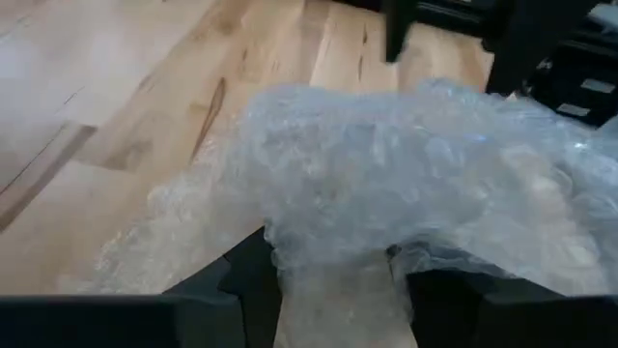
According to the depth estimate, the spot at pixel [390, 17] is 10.4cm from the camera.
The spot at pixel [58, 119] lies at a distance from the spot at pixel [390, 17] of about 23.2cm.
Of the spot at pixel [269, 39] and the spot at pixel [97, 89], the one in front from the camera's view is the spot at pixel [97, 89].
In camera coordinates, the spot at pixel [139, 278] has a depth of 16.1cm.
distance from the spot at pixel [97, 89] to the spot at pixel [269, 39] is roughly 17.6cm
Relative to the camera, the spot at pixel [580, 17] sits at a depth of 9.7cm.
